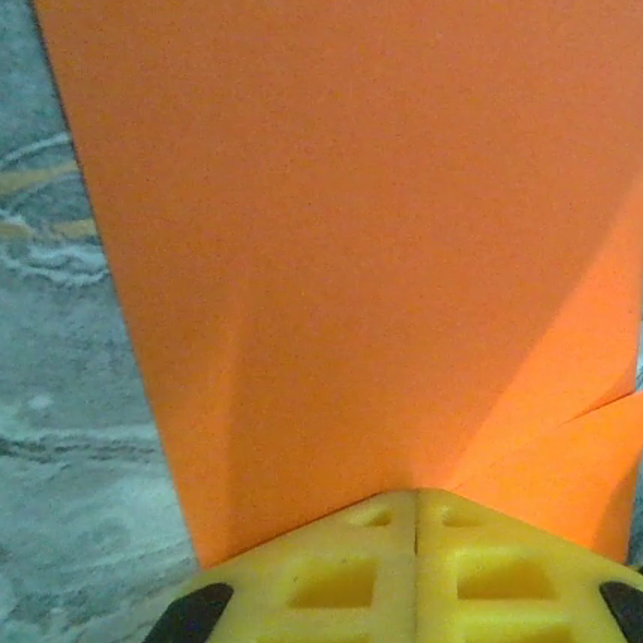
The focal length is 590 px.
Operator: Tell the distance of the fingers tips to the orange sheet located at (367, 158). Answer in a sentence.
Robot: The distance from the fingertips to the orange sheet located at (367, 158) is 5.7 cm.
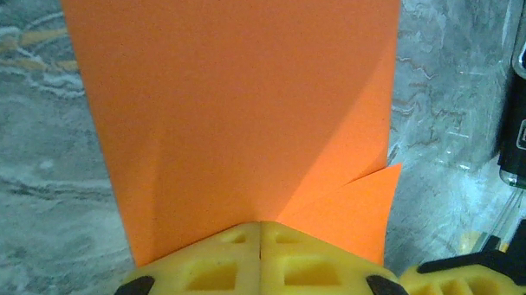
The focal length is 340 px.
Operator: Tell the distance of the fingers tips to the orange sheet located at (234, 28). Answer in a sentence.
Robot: The distance from the fingertips to the orange sheet located at (234, 28) is 5.7 cm.
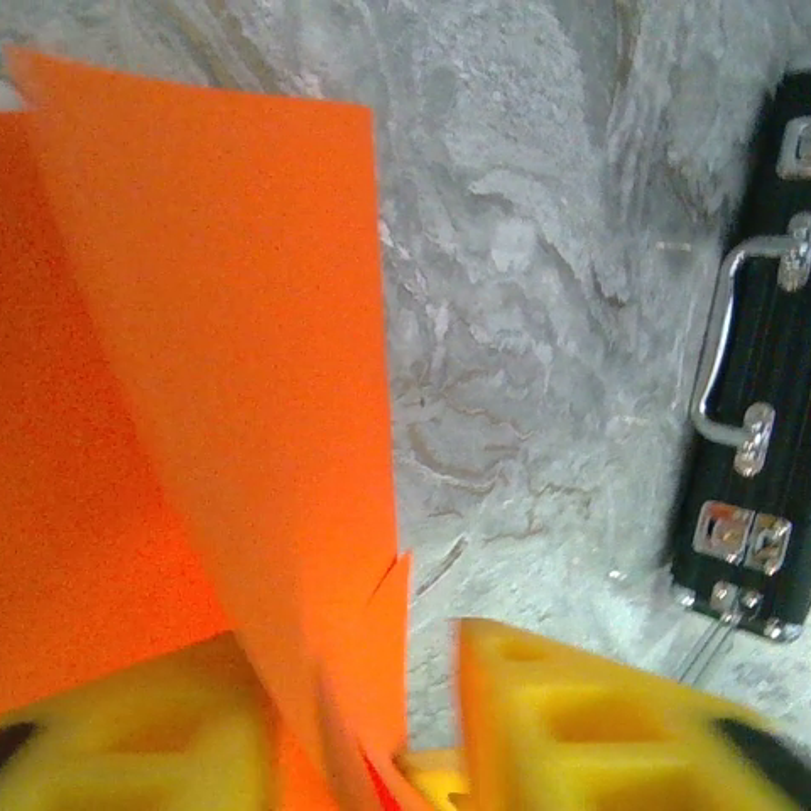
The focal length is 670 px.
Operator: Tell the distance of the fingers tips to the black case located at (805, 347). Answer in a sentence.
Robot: The distance from the fingertips to the black case located at (805, 347) is 32.0 cm.
